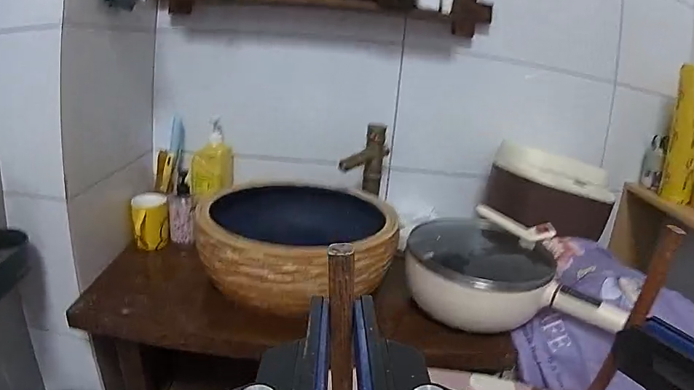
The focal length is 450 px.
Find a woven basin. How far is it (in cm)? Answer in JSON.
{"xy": [308, 217], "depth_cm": 96.7}
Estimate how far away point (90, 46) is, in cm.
68.6
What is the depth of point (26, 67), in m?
0.600
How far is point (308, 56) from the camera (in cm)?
99.5
